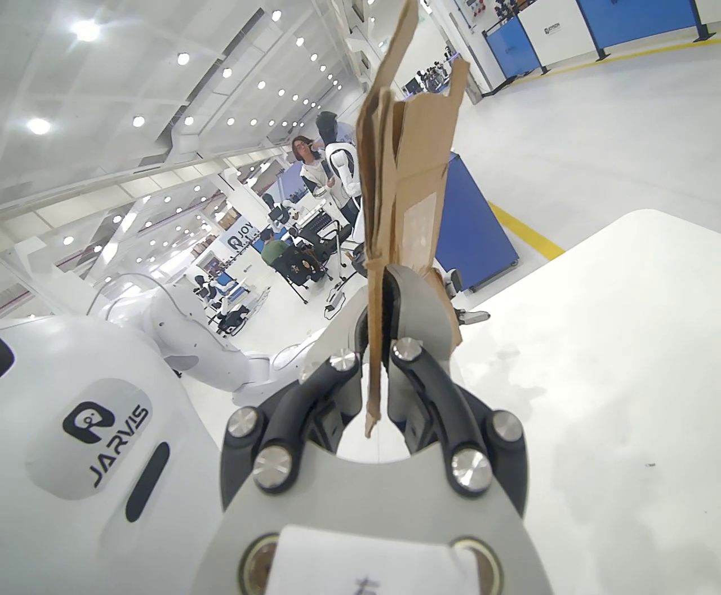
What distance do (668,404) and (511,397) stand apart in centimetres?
23.5

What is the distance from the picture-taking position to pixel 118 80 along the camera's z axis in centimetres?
311.7

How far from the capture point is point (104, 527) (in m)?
0.169

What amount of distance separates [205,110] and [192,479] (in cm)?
637.7

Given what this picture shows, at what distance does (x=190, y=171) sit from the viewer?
213.96 inches

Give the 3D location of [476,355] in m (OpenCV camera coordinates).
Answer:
(0.264, 0.171, 0.669)

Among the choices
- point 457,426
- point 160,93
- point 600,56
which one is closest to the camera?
point 457,426

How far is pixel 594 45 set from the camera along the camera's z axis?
133.53 inches

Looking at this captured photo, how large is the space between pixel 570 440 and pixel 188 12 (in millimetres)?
5290

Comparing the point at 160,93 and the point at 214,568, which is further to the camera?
the point at 160,93

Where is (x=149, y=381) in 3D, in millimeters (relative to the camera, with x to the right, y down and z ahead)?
(-224, 97, 259)

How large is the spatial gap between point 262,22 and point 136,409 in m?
6.055

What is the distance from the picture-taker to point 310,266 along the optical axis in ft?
12.614

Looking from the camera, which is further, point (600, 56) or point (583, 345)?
point (600, 56)

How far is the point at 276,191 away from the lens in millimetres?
5852

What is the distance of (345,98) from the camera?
631.6 centimetres

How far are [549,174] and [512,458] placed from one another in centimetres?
291.0

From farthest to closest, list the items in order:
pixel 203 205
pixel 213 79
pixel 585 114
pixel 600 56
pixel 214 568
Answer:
pixel 203 205 > pixel 213 79 > pixel 600 56 > pixel 585 114 > pixel 214 568

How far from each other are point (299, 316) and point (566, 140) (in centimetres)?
347.3

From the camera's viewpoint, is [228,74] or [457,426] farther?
[228,74]

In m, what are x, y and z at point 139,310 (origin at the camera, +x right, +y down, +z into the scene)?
(-0.333, 0.035, 0.370)

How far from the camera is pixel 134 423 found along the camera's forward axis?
0.220m

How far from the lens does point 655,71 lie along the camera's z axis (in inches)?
92.27
